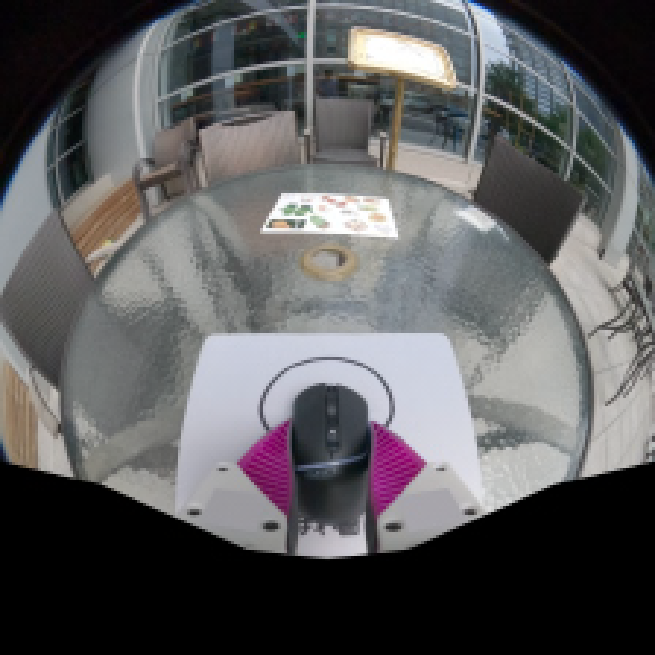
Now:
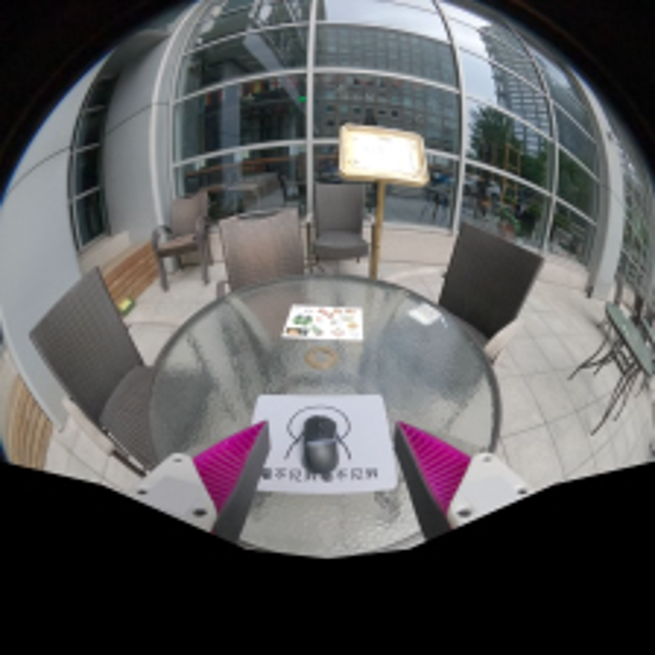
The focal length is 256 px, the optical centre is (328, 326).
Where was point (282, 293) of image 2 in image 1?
[268, 186]
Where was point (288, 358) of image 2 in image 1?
[272, 265]
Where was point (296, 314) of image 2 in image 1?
[287, 203]
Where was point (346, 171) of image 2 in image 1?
[357, 62]
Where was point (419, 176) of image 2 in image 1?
[445, 79]
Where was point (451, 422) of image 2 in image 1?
[548, 388]
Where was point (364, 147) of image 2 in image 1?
[378, 46]
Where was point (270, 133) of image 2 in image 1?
[265, 57]
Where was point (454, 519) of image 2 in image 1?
on the gripper
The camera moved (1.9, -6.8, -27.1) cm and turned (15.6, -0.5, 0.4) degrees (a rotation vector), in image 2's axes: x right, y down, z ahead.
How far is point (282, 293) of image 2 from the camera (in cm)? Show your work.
In image 1: (268, 186)
Lens distortion: too large to triangulate
Depth ≈ 86.2 cm
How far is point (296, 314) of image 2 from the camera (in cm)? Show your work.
In image 1: (287, 203)
Lens distortion: too large to triangulate
Depth ≈ 76.5 cm
